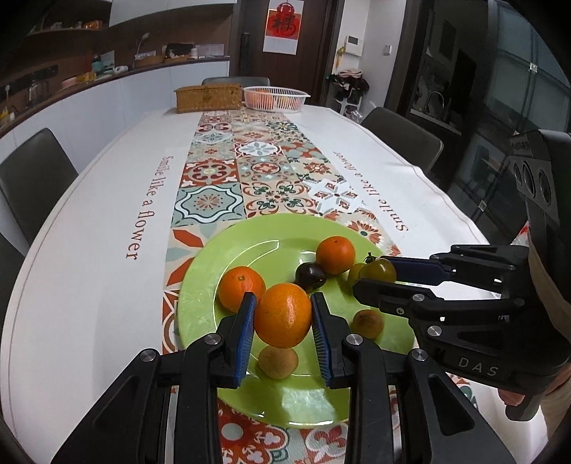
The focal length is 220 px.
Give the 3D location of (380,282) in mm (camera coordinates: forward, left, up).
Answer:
(123, -60, -24)

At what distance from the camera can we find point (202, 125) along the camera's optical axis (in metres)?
0.539

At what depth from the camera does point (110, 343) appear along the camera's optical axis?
0.457 ft

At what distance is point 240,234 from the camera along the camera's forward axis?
0.228m

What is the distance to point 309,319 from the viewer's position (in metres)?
0.104

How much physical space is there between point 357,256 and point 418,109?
7.866ft

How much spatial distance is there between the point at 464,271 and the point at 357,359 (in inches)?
4.34

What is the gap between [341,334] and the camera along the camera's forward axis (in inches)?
3.22

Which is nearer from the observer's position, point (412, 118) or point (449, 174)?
point (449, 174)

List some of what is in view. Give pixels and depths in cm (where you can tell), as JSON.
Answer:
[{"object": "green plate", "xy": [200, 286], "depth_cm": 18.0}, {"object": "white basket", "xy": [275, 97], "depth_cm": 65.4}, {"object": "brownish fruit", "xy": [277, 362], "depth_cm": 13.7}, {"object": "counter", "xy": [89, 214]}]

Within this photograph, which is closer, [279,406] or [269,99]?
[279,406]

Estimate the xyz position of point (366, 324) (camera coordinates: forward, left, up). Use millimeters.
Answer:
(165, -70, -69)

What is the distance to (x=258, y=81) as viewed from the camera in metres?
0.893

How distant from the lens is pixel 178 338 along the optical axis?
161 mm

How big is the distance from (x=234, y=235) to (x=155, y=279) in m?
0.098

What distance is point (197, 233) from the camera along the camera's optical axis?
0.248 metres

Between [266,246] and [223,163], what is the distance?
0.744ft

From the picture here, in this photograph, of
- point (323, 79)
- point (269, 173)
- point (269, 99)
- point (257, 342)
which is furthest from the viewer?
point (323, 79)
